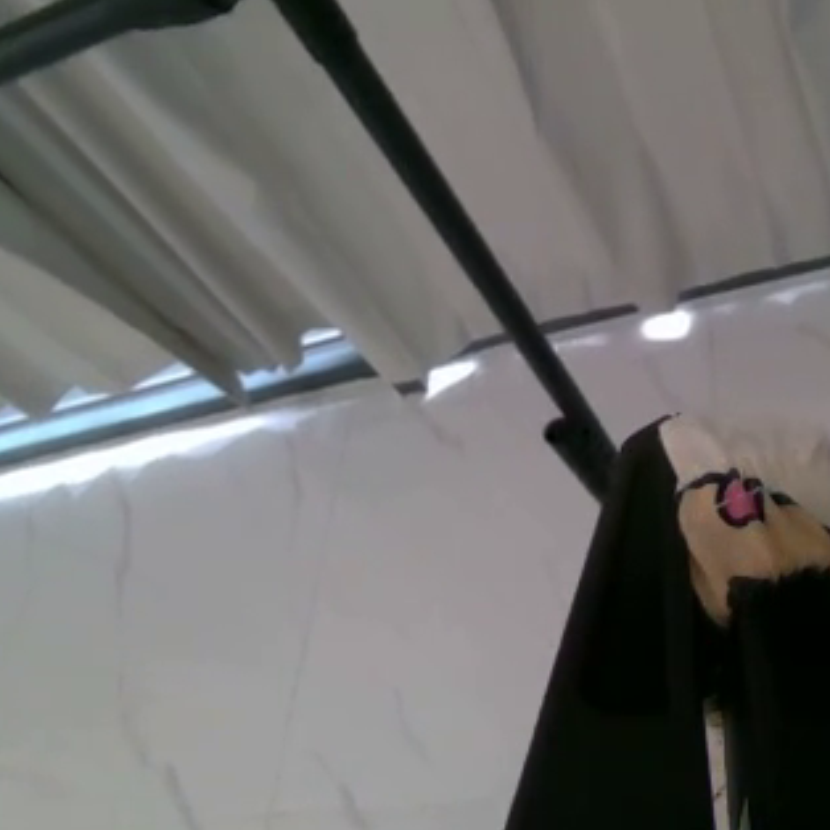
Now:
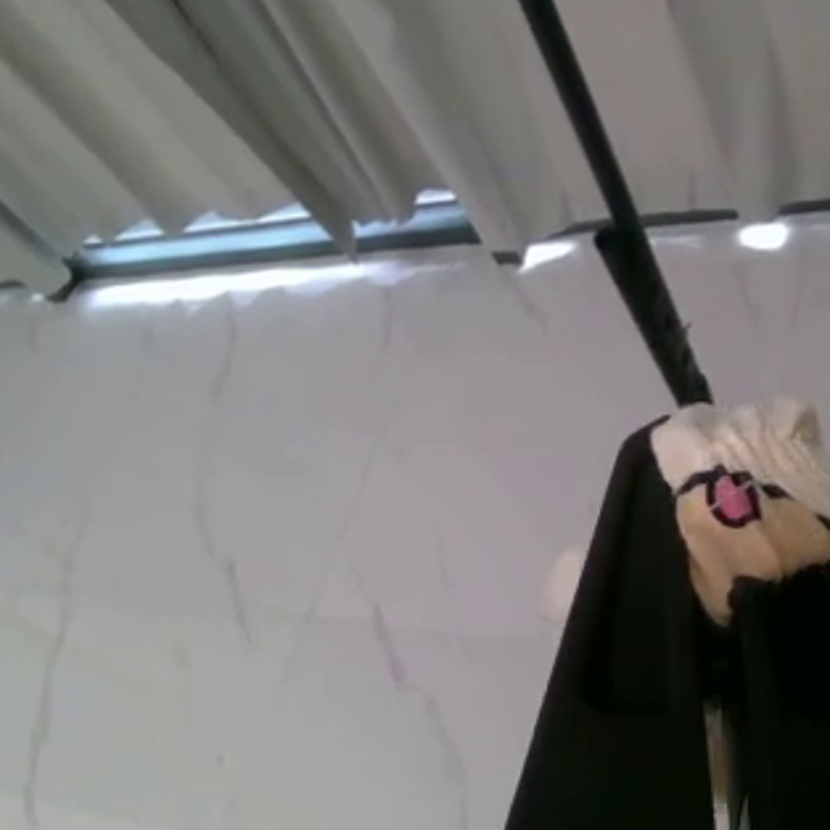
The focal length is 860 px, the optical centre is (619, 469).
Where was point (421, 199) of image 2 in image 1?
[306, 340]
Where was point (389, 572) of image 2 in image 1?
[350, 748]
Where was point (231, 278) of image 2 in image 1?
[113, 452]
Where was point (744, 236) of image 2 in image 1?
[647, 329]
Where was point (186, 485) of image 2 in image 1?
[104, 689]
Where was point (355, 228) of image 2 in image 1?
[242, 380]
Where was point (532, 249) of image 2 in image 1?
[434, 374]
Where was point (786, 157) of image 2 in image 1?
[675, 246]
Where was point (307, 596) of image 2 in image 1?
[264, 791]
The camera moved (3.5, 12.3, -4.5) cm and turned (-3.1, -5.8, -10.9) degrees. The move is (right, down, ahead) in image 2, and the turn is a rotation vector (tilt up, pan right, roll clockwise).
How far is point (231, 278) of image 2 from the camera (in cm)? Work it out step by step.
Match in image 1: (113, 452)
Lens distortion: small
Corrected for the turn = (113, 452) rotated by (3.1, 5.8, 10.9) degrees = (237, 325)
Disparity in y = 325 - 278 = 47 px
Pixels from centre = 325 - 469 = -144 px
Depth = (focal length * move down - pixels from centre * move ahead) / disparity = (860 * 12.3 - (-144) * (-4.5)) / 47 = (10578 - 648) / 47 = 9930 / 47 = 211.3 cm
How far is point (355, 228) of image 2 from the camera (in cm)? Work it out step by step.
Match in image 1: (242, 380)
Lens distortion: small
Corrected for the turn = (242, 380) rotated by (3.1, 5.8, 10.9) degrees = (365, 277)
Disparity in y = 277 - 228 = 49 px
Pixels from centre = 277 - 469 = -192 px
Depth = (focal length * move down - pixels from centre * move ahead) / disparity = (860 * 12.3 - (-192) * (-4.5)) / 49 = (10578 - 864) / 49 = 9714 / 49 = 198.2 cm
